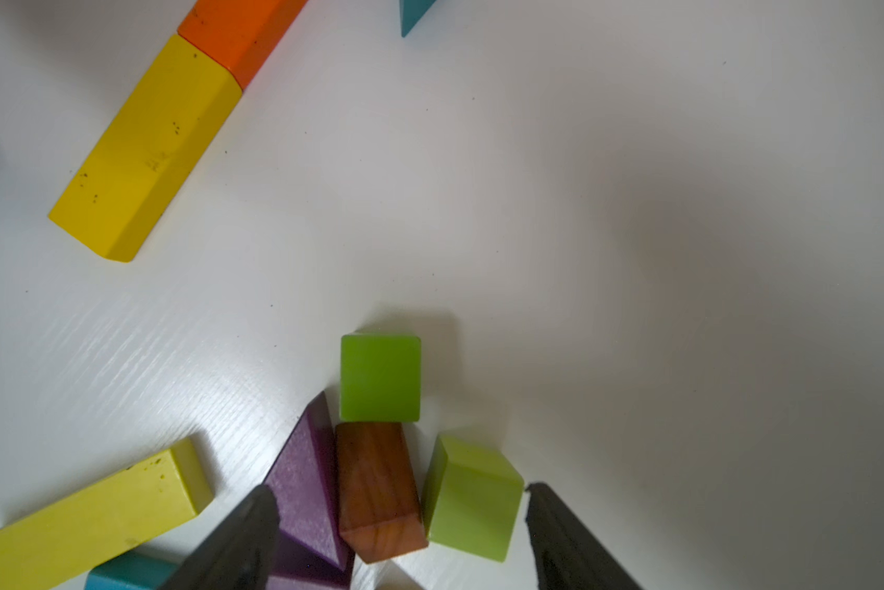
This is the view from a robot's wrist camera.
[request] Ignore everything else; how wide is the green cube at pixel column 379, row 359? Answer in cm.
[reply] 3.0 cm
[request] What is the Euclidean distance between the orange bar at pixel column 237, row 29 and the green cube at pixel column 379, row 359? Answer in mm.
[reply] 151 mm
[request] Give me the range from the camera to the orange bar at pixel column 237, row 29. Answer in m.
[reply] 0.157 m
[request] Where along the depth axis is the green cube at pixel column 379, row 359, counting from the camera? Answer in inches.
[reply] 5.2 in
